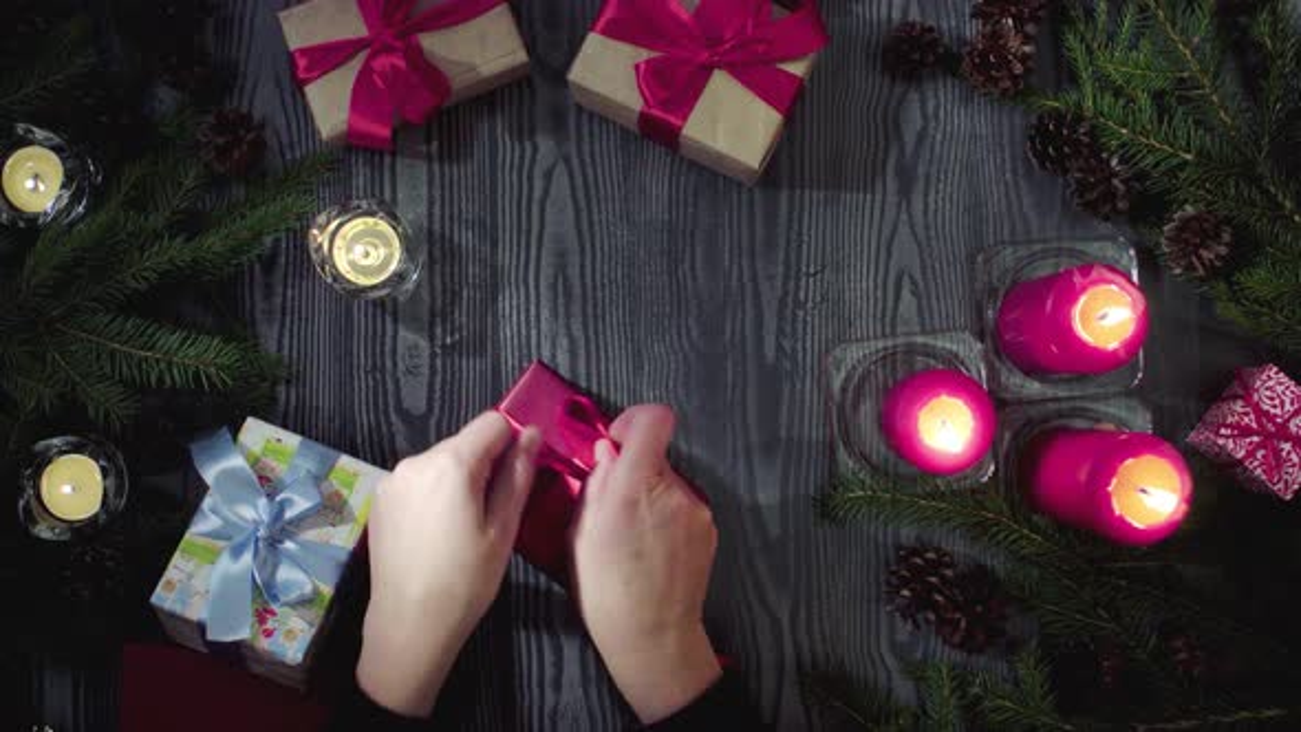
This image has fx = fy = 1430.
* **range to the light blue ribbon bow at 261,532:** 29.8 inches
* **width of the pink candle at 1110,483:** 2.1 inches
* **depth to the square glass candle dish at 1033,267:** 33.6 inches
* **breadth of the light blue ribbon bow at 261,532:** 3.3 inches
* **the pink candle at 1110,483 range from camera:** 28.9 inches
